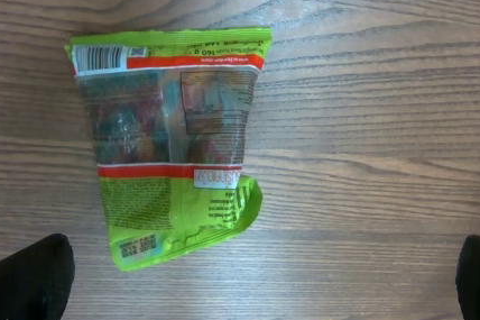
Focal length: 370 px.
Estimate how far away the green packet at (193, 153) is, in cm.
26.1
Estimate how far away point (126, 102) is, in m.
0.247
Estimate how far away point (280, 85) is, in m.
0.293
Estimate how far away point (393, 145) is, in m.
0.321
